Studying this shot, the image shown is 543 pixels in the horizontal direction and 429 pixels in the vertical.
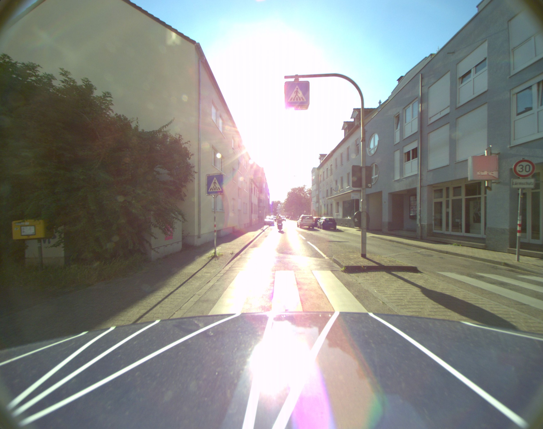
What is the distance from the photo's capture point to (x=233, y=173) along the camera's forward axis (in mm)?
17860

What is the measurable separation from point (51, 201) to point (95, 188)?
34.4 inches

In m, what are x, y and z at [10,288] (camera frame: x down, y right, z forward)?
(1.56, -5.70, 4.14)

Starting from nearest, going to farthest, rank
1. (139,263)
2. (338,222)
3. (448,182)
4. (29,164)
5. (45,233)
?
1. (29,164)
2. (45,233)
3. (139,263)
4. (448,182)
5. (338,222)

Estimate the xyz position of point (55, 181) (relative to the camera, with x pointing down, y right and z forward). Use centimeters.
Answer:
(-79, -485, 426)

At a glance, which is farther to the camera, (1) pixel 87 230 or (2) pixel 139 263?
(2) pixel 139 263

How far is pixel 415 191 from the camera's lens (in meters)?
12.5

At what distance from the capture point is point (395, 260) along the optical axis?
10738mm

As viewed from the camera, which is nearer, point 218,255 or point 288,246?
point 218,255

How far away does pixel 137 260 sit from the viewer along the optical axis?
591 centimetres

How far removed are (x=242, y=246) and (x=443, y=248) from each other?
12.7m

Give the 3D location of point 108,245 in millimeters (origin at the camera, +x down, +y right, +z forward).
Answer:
(767, -4352, 5054)

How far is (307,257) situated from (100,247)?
29.5ft

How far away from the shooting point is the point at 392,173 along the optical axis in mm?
15228

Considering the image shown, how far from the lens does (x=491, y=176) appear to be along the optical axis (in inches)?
312

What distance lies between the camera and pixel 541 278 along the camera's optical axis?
657 cm

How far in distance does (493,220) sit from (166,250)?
13355mm

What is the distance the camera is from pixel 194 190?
9174mm

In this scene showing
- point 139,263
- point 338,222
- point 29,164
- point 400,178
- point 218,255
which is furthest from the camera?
point 338,222

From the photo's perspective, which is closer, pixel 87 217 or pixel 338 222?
pixel 87 217

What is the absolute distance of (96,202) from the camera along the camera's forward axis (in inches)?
187

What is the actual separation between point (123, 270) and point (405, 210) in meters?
18.8

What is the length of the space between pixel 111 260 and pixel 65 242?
3.45 feet
